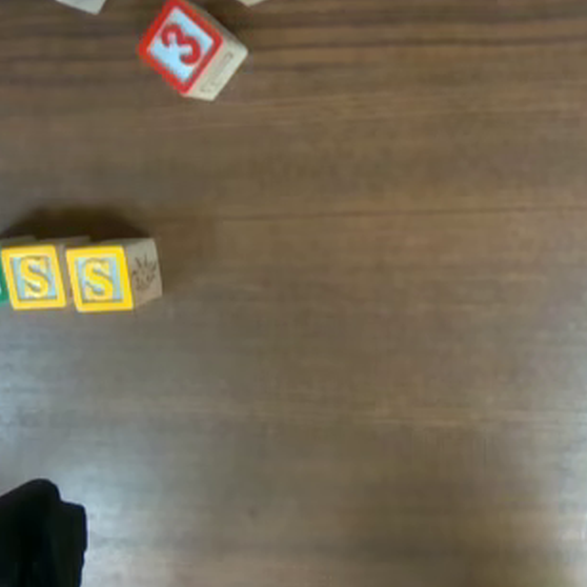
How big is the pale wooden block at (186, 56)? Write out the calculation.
True size: about 3.3 cm
Endpoints: (168, 81), (215, 19)
Size in pixels = sqrt((215 - 168)^2 + (81 - 19)^2) = 78 px
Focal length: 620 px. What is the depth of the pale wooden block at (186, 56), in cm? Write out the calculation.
Distance from the camera = focal length * true size / size in pixels = 620 * 3.3 / 78 = 26.2 cm
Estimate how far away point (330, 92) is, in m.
0.289
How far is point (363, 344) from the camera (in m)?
0.313
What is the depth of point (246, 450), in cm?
33.7
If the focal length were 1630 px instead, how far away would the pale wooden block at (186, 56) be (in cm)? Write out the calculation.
Distance from the camera = focal length * true size / size in pixels = 1630 * 3.3 / 78 = 69.0 cm
